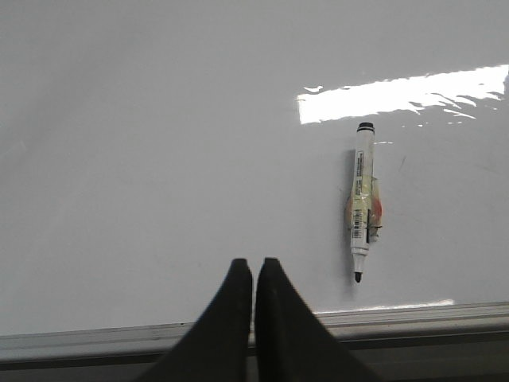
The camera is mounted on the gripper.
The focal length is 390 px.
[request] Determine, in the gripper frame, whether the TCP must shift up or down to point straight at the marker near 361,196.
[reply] down
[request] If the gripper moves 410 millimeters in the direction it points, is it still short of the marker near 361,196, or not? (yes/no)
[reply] no
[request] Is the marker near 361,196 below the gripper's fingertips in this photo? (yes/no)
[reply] no
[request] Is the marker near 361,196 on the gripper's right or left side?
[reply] right
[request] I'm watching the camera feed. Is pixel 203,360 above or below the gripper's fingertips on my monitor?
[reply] below
